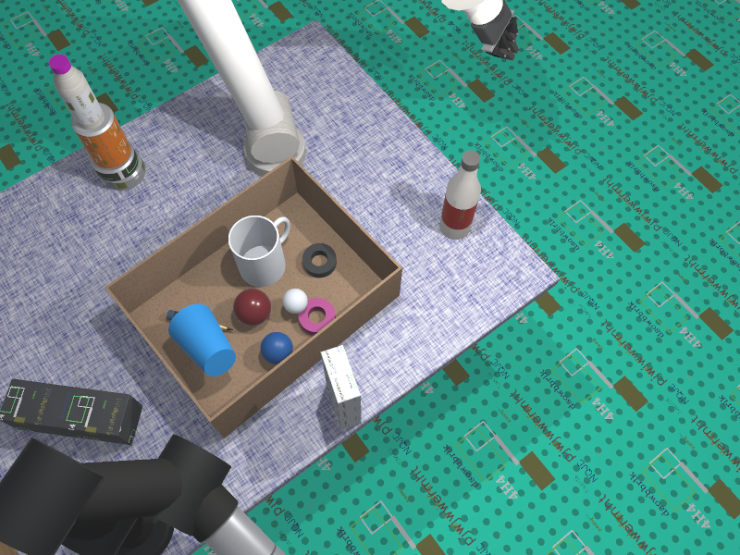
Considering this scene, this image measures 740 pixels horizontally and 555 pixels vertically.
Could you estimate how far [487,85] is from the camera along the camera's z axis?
240.7 cm

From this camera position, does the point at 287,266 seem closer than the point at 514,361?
Yes

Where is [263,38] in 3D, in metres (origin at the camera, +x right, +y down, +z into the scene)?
(-0.377, -0.845, 2.488)

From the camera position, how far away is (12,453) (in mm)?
1179

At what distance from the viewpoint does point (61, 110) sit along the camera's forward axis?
7.720ft

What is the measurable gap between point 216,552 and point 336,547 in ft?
3.066

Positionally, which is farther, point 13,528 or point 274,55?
point 274,55

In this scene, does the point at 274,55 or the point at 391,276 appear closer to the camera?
the point at 391,276

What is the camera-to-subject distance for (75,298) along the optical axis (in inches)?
51.02

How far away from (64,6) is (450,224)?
1.972 metres

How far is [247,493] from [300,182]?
56.7 centimetres

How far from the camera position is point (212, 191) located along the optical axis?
1393 millimetres

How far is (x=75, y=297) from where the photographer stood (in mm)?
1297

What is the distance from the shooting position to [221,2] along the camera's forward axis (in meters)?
1.025

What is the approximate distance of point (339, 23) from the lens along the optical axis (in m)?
2.519

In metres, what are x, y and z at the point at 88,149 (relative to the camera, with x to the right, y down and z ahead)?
(-0.510, -0.232, 1.277)

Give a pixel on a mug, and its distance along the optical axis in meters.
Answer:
(256, 244), 1.328 meters

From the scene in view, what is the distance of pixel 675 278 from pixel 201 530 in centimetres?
168.2
